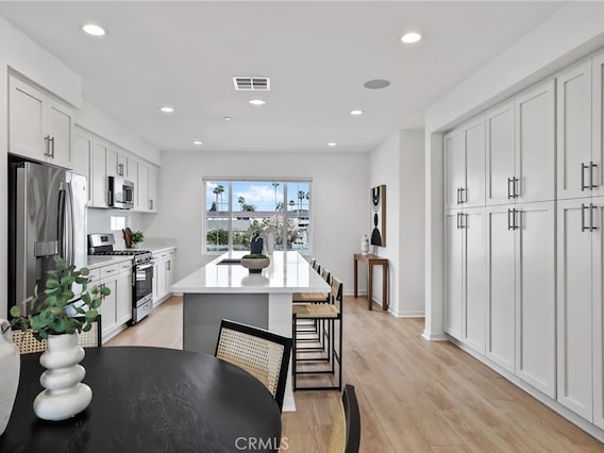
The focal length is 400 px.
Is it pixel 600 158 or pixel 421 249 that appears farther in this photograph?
pixel 421 249

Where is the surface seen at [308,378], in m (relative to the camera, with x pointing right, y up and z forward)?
(0.05, -1.23, 3.23)

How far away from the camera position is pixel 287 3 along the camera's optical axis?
2313 millimetres

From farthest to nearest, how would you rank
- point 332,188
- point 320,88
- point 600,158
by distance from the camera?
point 332,188 → point 320,88 → point 600,158

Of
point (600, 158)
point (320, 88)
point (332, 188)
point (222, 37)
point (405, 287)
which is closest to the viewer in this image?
point (600, 158)

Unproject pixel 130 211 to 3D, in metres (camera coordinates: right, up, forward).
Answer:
(-2.65, 0.24, 6.04)

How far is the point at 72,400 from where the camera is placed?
1014 mm

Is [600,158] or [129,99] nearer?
[600,158]

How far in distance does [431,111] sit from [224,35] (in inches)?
100

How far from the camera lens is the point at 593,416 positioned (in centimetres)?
232

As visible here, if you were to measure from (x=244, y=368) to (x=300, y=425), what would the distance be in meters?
1.14

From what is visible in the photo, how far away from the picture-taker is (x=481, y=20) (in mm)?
2548

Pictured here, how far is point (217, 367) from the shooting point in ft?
4.65

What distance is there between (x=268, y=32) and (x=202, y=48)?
0.55 metres

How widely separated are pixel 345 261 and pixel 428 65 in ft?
14.1

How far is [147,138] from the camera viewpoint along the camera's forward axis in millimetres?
5869

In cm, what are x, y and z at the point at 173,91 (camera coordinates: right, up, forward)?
(-125, 131, 383)

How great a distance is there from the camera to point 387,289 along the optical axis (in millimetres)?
6006

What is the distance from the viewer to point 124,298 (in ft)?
15.0

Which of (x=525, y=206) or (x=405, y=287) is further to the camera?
(x=405, y=287)

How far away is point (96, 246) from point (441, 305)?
14.0 feet

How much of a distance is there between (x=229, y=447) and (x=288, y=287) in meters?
1.60

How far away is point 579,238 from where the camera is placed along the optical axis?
2450 mm
